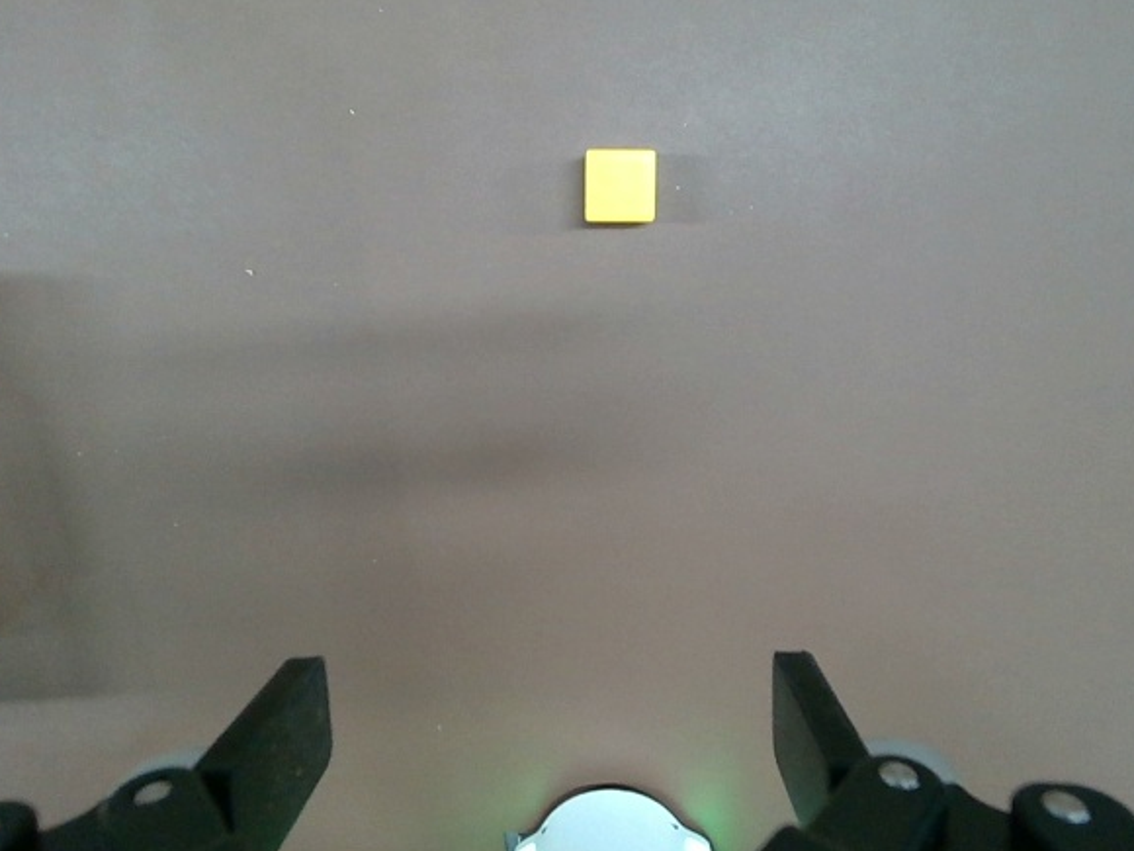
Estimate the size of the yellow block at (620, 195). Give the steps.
True size ~ 5.0 cm
Endpoints: (620, 149), (620, 222)
Size in the image = 222 - 149 = 73 px
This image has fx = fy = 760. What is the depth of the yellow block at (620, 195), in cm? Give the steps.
Distance = focal length * true size / size in the image = 760 * 5.0 / 73 = 52.1 cm
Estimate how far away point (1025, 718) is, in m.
0.676
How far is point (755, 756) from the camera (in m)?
0.695
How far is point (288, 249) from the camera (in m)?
0.600
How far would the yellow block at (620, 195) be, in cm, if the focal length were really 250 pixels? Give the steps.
Distance = focal length * true size / size in the image = 250 * 5.0 / 73 = 17.1 cm
